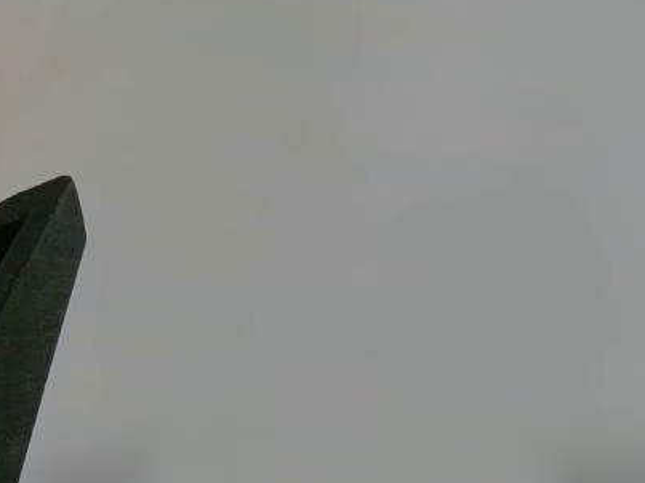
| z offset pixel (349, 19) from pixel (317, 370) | 10.3 cm. |
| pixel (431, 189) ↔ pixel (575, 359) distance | 6.6 cm. |
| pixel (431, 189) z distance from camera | 27.3 cm. |
